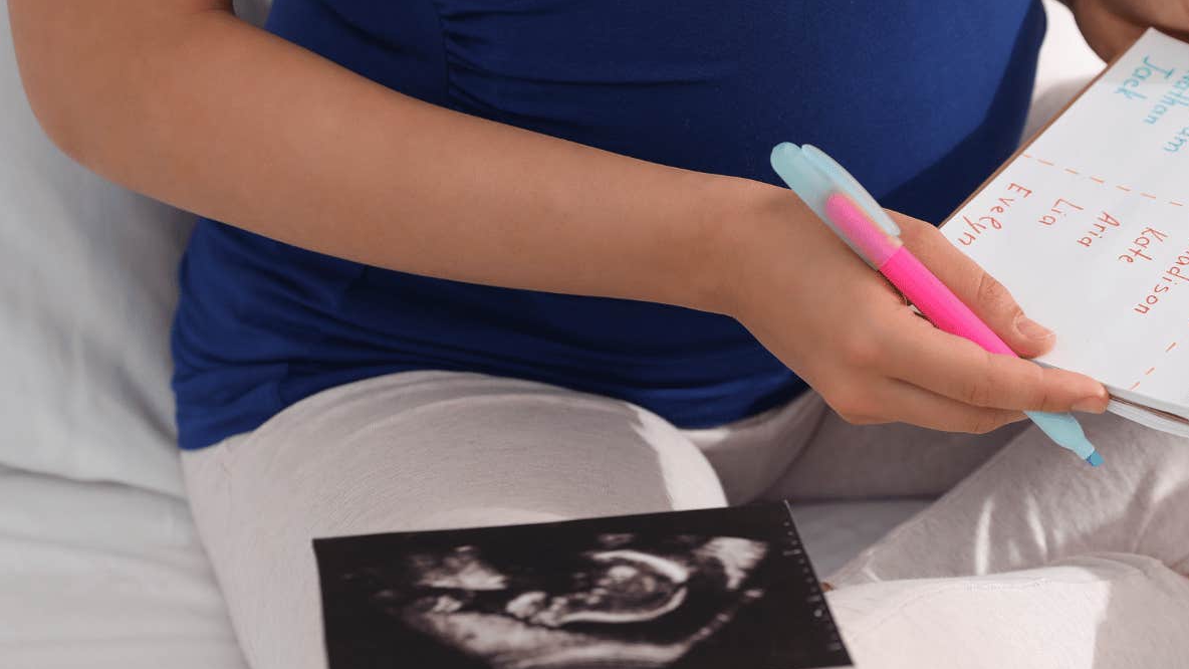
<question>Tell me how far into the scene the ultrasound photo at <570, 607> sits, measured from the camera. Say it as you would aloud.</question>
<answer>sixty centimetres</answer>
